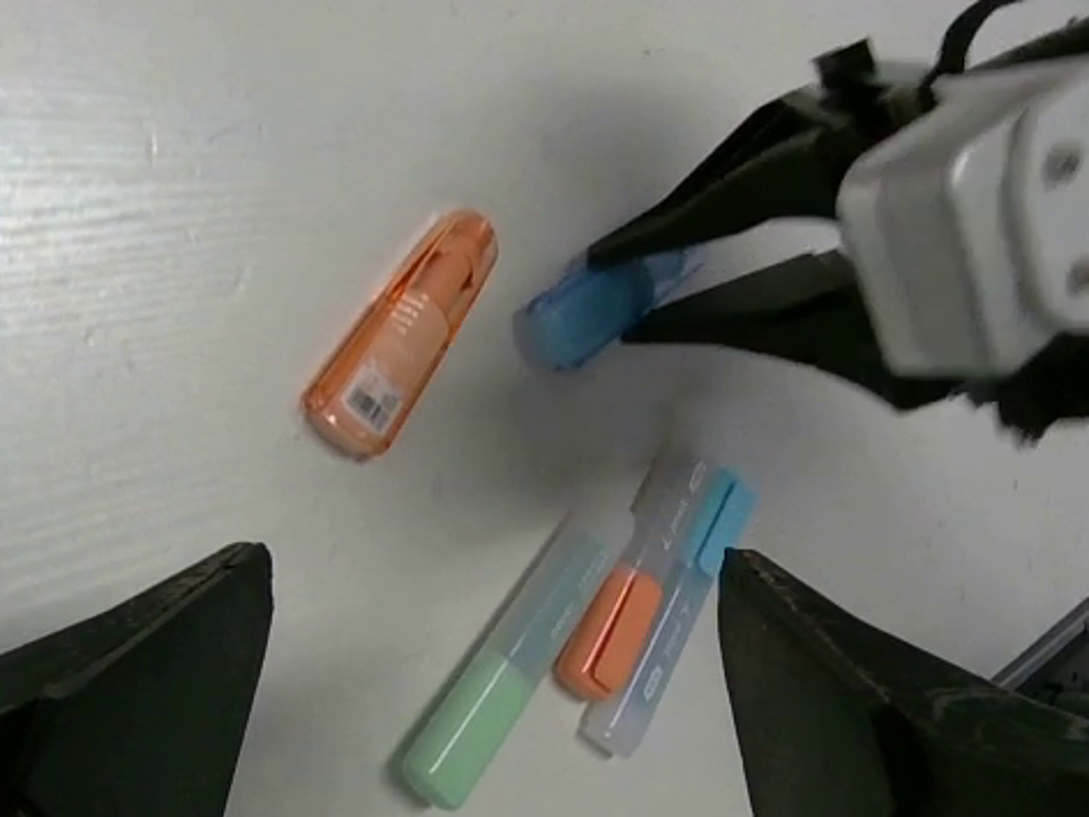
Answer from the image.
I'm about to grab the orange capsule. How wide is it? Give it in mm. roughly 26 mm
